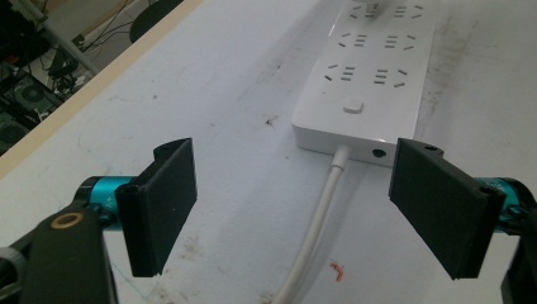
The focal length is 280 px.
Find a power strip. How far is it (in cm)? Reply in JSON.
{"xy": [356, 110], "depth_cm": 19.7}
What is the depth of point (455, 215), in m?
0.07
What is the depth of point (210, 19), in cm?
39.0
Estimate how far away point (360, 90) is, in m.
0.21
